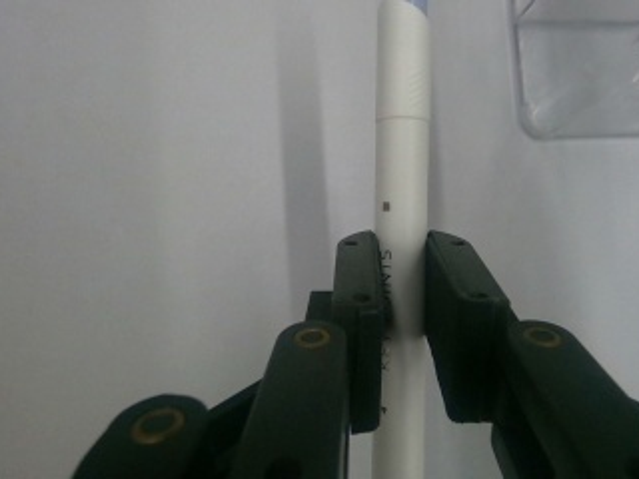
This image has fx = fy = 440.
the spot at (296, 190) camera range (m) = 0.145
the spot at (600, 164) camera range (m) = 0.152
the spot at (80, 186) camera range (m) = 0.140
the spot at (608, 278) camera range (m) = 0.150
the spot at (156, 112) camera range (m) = 0.143
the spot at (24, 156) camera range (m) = 0.139
